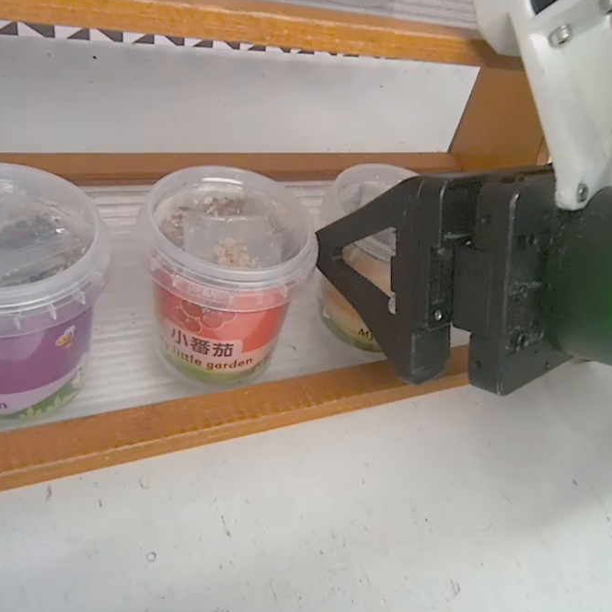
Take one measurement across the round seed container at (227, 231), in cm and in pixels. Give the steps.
Actual size ≈ 6.2 cm
Edge pixels: (153, 286), (314, 259)
Apparent size = √((314 − 153)² + (286 − 259)²) = 163 px
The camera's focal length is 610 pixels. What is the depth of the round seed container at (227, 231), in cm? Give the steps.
Depth = focal length × actual size ÷ apparent size = 610 × 6.2 ÷ 163 = 23.2 cm
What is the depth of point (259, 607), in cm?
23.4
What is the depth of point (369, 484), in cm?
28.3
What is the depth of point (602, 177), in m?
0.21
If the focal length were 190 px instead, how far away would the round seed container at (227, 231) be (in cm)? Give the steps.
Depth = focal length × actual size ÷ apparent size = 190 × 6.2 ÷ 163 = 7.2 cm
